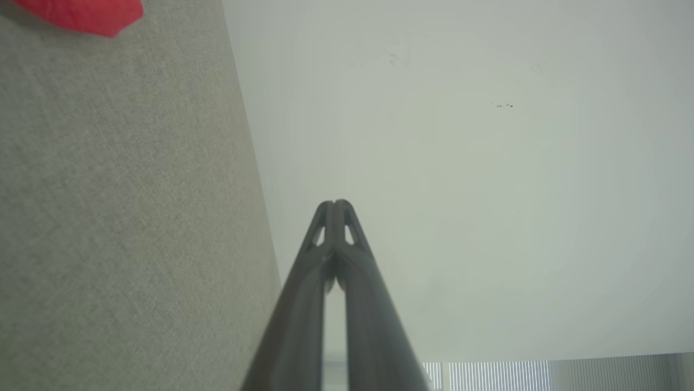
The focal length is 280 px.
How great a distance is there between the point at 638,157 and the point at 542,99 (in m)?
0.36

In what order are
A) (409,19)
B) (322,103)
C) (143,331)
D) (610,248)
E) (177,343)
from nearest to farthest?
(143,331), (177,343), (409,19), (322,103), (610,248)

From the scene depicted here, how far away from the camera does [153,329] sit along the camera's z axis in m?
0.19

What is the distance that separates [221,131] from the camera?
11.72 inches

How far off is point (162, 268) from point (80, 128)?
110 millimetres

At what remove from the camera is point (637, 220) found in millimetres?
746

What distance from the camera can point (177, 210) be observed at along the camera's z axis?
0.711ft

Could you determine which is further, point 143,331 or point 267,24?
point 267,24

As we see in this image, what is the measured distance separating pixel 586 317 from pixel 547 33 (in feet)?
3.22

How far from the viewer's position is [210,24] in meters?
0.28

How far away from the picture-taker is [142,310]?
0.18 metres

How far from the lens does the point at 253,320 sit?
1.264ft

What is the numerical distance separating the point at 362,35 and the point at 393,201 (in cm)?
40.8

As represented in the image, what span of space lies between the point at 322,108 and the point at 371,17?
199mm

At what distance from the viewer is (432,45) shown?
52.5cm

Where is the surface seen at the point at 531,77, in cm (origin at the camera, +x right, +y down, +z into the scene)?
(39.3, -25.1, 56.4)

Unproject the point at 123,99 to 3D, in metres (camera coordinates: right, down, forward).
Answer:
(-0.139, -0.060, 0.163)

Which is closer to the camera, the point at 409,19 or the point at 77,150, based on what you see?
the point at 77,150

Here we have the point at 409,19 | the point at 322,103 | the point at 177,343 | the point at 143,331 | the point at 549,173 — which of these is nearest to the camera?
the point at 143,331

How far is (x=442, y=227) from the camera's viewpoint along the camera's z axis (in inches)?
31.50

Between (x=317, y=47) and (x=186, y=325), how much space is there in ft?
1.65

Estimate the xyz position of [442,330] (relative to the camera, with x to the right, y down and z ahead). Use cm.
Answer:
(34.4, 48.7, 98.7)
